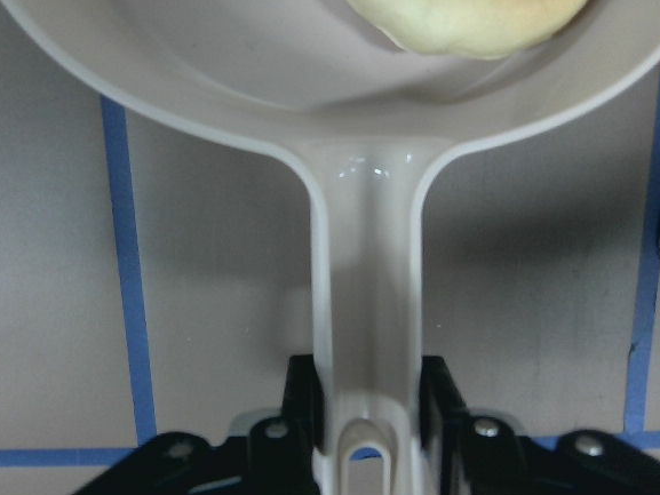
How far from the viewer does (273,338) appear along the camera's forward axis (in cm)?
24.8

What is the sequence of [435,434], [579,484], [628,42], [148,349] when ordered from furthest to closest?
1. [148,349]
2. [628,42]
3. [435,434]
4. [579,484]

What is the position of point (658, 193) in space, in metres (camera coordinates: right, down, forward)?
(0.147, -0.024, 0.239)

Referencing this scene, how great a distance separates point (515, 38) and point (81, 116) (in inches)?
6.82

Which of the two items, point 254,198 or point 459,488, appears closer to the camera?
point 459,488

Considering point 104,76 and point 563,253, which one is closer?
point 104,76

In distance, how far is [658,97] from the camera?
0.758ft

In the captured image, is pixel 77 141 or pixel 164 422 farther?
pixel 164 422

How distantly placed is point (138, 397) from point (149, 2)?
0.562 ft

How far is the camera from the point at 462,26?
17.0 cm

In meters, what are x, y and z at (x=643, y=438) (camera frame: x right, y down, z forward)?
(0.156, 0.095, 0.263)

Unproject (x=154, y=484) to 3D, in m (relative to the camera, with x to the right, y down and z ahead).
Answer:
(-0.030, 0.041, 0.093)

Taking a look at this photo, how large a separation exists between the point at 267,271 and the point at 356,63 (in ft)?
0.32

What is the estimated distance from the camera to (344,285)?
0.490 feet

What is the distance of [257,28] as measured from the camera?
190 mm

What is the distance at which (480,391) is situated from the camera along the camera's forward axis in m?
0.26

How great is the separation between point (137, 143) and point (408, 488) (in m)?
0.17

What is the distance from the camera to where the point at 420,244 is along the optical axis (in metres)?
0.15

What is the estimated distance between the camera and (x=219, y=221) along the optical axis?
0.776 ft

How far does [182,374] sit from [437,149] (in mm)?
169

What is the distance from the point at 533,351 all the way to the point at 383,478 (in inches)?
5.24

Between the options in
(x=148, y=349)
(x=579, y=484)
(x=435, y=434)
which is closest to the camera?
(x=579, y=484)

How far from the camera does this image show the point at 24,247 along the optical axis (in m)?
0.24
